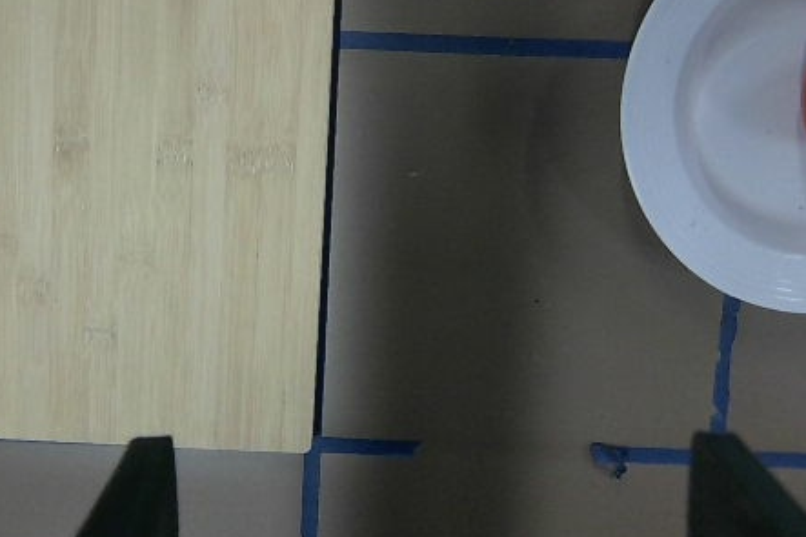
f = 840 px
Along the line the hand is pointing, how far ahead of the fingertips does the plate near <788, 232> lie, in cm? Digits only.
31.1
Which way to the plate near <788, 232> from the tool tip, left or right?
right
